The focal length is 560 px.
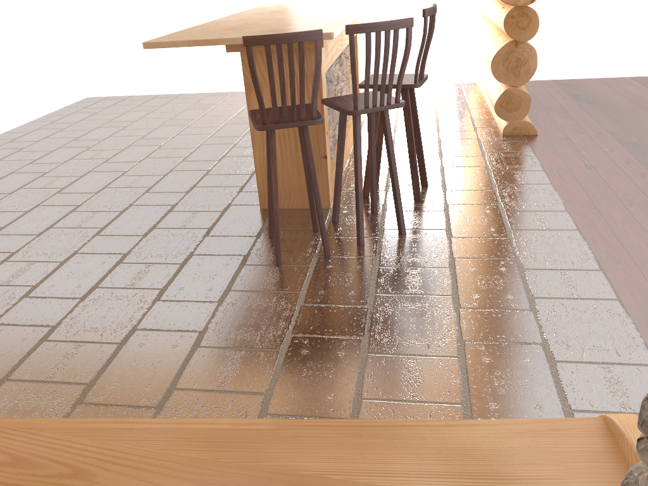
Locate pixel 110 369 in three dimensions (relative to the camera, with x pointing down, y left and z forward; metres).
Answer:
(0.59, 0.99, 2.60)

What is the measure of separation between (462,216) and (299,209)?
1175 millimetres

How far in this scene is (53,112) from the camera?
7853 millimetres

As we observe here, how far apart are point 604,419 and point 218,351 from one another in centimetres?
165

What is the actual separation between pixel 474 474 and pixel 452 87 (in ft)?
21.8

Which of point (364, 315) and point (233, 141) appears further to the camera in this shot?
point (233, 141)

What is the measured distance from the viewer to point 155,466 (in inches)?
59.5

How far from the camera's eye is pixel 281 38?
2.79m

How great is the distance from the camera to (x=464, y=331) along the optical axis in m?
2.68

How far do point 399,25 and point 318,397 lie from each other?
2.00 metres

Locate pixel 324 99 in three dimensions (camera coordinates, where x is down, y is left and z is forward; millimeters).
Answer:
(-905, -6, 3527)

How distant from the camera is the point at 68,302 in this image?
3.17 m

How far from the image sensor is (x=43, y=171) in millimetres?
5419

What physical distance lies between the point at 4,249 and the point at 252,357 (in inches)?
91.2

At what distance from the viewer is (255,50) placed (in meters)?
3.57

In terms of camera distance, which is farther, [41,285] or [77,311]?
[41,285]

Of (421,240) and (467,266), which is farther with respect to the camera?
(421,240)

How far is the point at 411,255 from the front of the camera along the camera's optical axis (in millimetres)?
3404

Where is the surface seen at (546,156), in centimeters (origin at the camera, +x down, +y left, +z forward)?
(-75, -192, 484)

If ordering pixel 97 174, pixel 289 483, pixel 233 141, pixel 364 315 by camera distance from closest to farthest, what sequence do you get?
pixel 289 483 → pixel 364 315 → pixel 97 174 → pixel 233 141

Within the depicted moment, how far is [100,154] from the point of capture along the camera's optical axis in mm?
5815

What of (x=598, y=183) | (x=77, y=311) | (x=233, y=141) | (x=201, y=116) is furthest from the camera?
(x=201, y=116)

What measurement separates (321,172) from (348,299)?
131 cm
